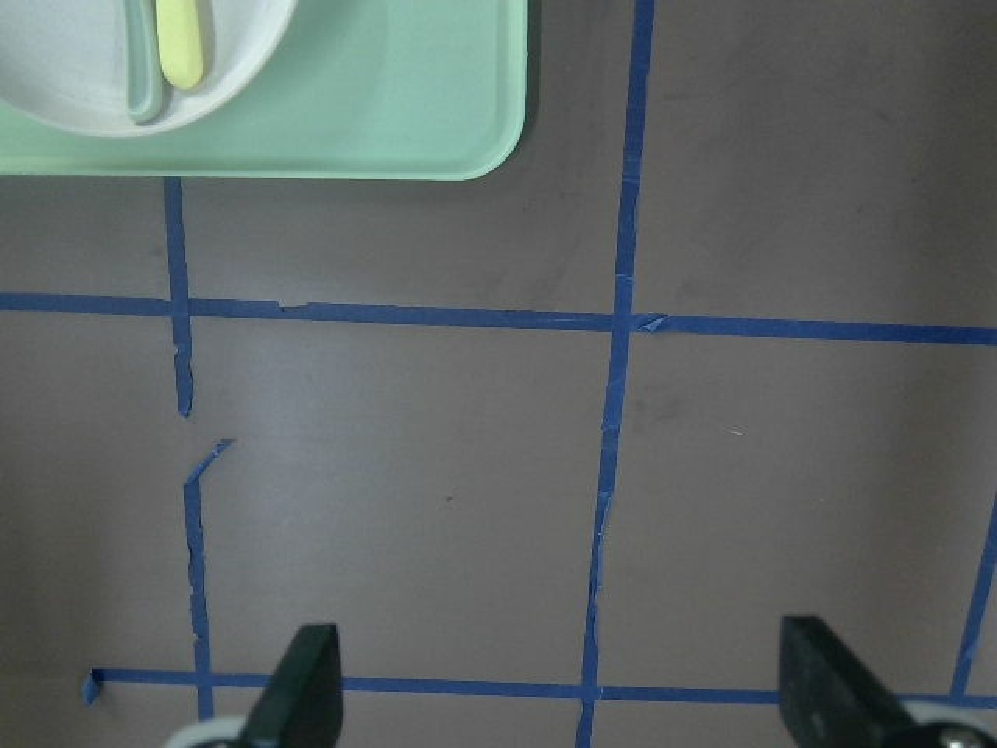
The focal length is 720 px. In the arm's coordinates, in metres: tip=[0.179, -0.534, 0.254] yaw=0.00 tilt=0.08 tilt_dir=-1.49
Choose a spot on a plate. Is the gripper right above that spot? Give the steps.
Plate: pixel (59, 45)
Where the gripper would land: (523, 395)
Gap right in the picture ≈ -0.231 m
Gap up in the picture ≈ 0.192 m
Picture right, in the arm's axes = (cos(yaw), sin(yaw)) = (cos(0.00), sin(0.00)) = (1.000, 0.000)
Picture up, in the arm's axes = (-sin(yaw), cos(yaw)) = (0.000, 1.000)
Move = gap right * picture right + gap up * picture up = -0.231 * (1.000, 0.000) + 0.192 * (0.000, 1.000) = (-0.231, 0.192) m
Target = tip + move = (0.179, -0.534) + (-0.231, 0.192) = (-0.052, -0.342) m
Length of the move = sqrt((-0.231)^2 + 0.192^2) = 0.300 m
Lined up (within 0.02 m)? 0.300 >= 0.02, so no
